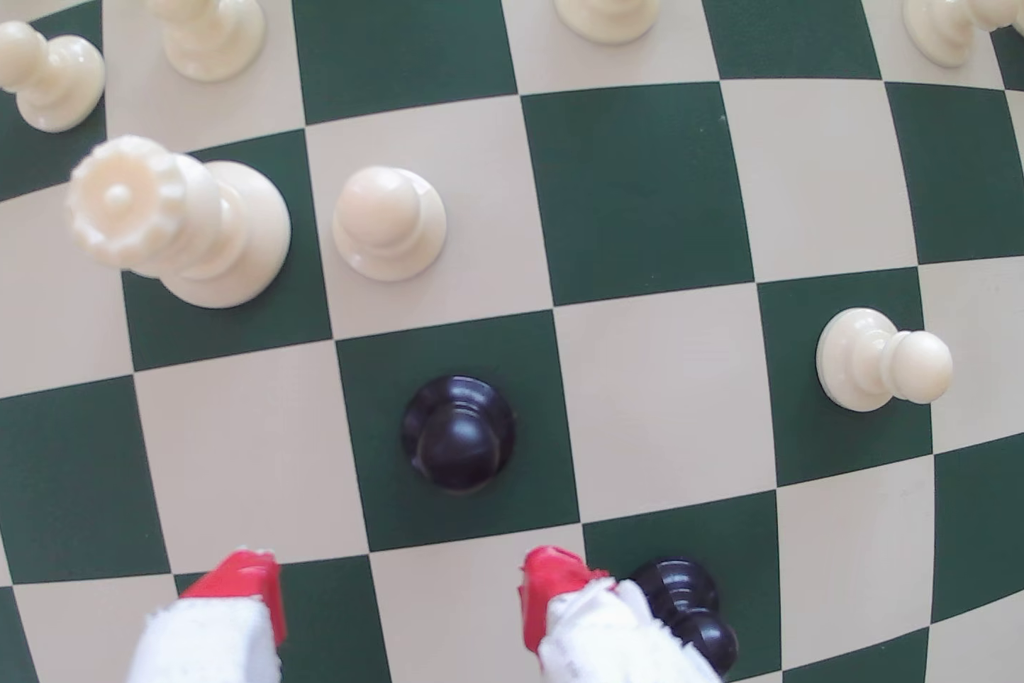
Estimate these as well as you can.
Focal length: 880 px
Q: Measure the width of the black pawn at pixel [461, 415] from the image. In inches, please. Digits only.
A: 0.7
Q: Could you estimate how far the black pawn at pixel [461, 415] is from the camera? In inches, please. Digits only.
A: 5.3
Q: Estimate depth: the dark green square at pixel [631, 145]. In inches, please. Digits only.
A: 5.7
